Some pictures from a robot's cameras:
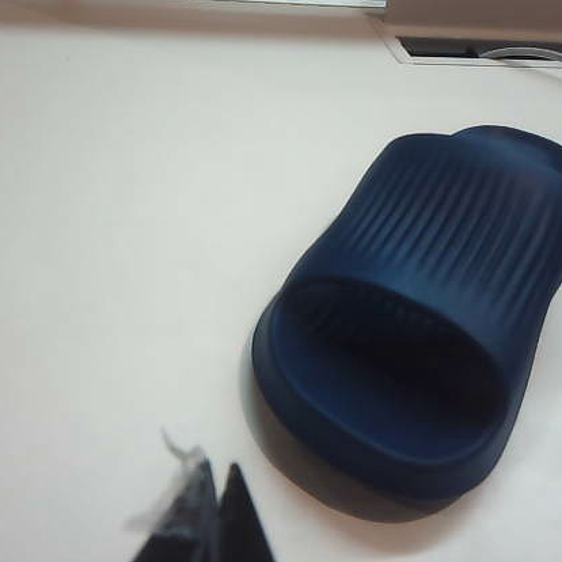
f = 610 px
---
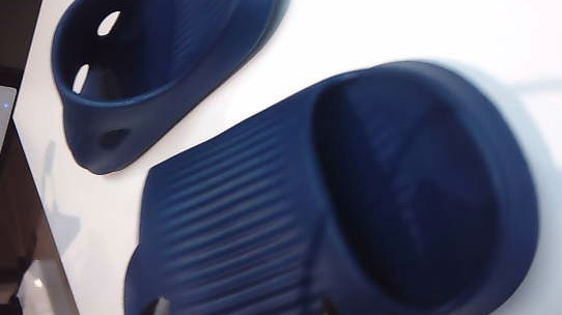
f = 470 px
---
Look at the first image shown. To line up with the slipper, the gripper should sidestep right.
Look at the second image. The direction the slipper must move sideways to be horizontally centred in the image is left.
